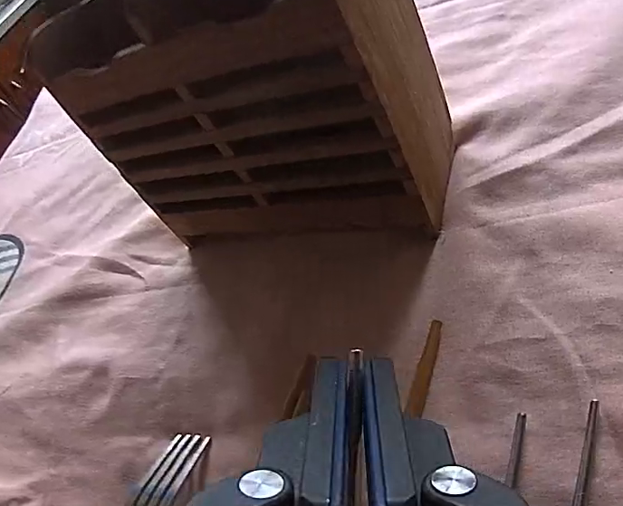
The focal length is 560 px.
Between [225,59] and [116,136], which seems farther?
[116,136]

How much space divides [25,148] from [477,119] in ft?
1.51

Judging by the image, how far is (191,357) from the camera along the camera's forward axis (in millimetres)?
243

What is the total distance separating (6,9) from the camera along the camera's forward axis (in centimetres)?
128.7

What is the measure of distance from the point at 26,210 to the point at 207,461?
12.18 inches

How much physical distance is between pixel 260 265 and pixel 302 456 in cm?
17.7

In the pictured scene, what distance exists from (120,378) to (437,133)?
185 millimetres

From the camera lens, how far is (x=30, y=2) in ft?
4.09

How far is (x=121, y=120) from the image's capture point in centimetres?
22.7

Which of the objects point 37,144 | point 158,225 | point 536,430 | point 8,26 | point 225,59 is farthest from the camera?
point 8,26

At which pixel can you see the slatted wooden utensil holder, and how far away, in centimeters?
[261, 115], 20.2 centimeters

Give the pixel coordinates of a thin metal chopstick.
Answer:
(355, 357)

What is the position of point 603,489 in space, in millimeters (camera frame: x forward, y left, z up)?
(138, -85, -71)

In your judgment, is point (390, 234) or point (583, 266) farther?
point (390, 234)

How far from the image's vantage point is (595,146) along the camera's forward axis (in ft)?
0.71

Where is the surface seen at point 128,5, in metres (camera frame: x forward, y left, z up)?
(0.176, 0.066, 0.086)

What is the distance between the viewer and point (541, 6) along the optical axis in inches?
11.60

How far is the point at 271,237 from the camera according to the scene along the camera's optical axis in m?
0.27

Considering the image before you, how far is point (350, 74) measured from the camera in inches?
6.87
